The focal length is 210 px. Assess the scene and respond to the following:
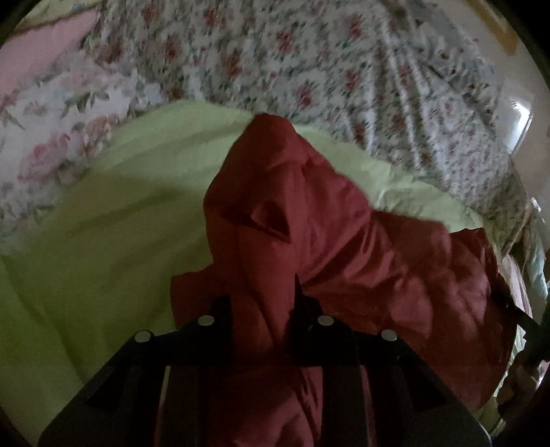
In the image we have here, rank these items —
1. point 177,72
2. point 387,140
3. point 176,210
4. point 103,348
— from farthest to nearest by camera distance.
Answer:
1. point 387,140
2. point 177,72
3. point 176,210
4. point 103,348

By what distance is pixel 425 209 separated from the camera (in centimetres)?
39.6

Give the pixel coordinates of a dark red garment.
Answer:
[303, 220]

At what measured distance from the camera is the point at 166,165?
27.0 centimetres

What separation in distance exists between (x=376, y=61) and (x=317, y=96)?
146 mm

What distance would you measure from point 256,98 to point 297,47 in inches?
5.15

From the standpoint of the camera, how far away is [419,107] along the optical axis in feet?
1.036

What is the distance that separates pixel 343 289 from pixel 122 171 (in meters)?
0.306

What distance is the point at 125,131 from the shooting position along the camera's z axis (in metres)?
0.276

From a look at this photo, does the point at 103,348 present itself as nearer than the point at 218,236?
No

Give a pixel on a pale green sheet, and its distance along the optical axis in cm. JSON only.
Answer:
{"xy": [103, 223], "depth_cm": 20.1}

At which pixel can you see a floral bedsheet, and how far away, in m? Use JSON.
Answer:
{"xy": [292, 51], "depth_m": 0.279}

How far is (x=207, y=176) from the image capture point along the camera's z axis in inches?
11.07

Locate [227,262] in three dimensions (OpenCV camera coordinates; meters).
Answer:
(-0.018, 0.018, 0.099)

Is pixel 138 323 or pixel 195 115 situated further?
pixel 195 115

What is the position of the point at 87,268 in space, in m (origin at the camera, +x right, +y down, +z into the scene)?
(-0.190, 0.047, 0.165)

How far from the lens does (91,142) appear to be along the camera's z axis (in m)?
0.238

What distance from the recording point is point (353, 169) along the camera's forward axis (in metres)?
0.370

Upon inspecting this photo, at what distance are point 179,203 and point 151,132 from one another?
0.511ft

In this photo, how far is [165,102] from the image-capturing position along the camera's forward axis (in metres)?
0.342
